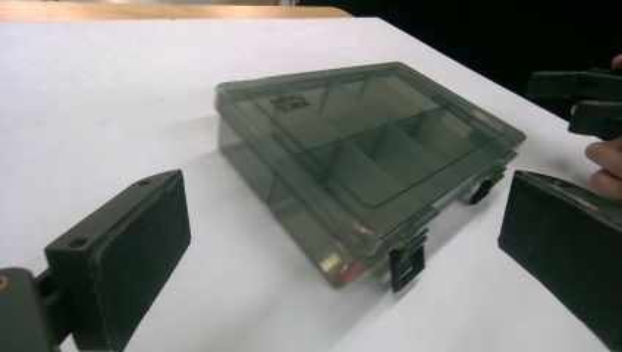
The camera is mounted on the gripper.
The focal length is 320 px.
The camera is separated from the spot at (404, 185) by 17.7 cm.
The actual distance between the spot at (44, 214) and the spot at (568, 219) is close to 20.4 cm.
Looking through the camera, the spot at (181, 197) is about 8.8 cm away.
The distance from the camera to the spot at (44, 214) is 15.3 cm.
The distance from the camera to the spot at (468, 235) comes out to 22.3 cm.
